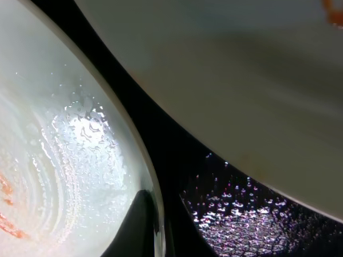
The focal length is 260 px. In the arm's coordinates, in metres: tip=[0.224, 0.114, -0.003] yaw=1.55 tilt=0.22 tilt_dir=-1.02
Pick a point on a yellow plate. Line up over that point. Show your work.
Yellow plate: pixel (258, 76)
Spot straight below the gripper: (153, 197)
Offset right in the picture ≈ 0.029 m
Offset up in the picture ≈ 0.052 m
Picture right, in the arm's axes = (cos(yaw), sin(yaw)) = (cos(1.55), sin(1.55)) = (0.021, 1.000)
Picture up, in the arm's axes = (-sin(yaw), cos(yaw)) = (-1.000, 0.021)
Move = offset right · picture right + offset up · picture up = 0.029 · (0.021, 1.000) + 0.052 · (-1.000, 0.021) = (-0.051, 0.030) m
New position = tip + move = (0.224, 0.114) + (-0.051, 0.030) = (0.173, 0.144) m
Distance to move = √((-0.051)² + 0.030²) = 0.059 m
Lined up already (within 0.02 m)? 0.059 ≥ 0.02, so no
